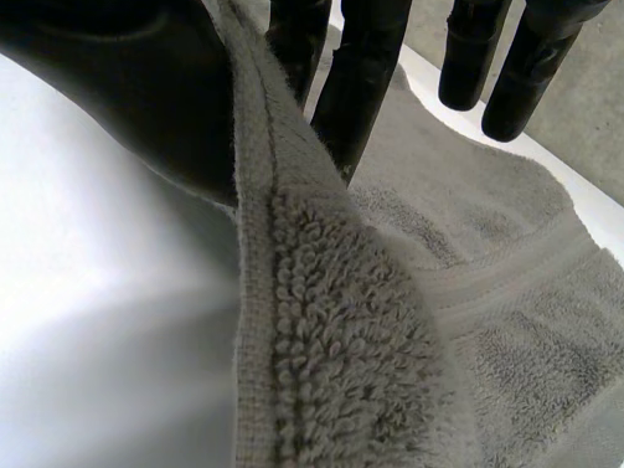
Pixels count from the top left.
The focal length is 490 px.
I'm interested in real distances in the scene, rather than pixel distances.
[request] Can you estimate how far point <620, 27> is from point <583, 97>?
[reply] That's roughly 3.3 inches.
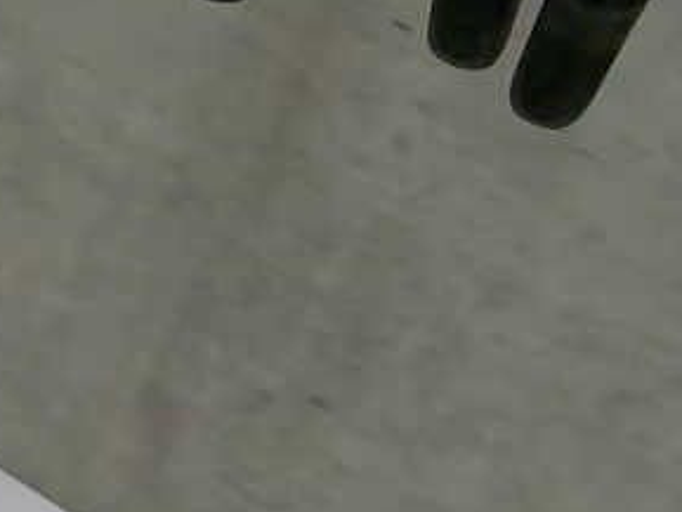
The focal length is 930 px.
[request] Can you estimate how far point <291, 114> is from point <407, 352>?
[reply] That's roughly 7.4 inches.
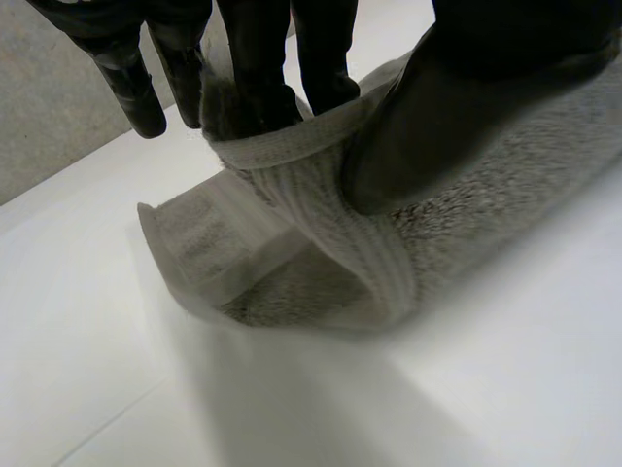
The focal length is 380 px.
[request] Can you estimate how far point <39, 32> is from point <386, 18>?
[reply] That's roughly 21.2 inches.
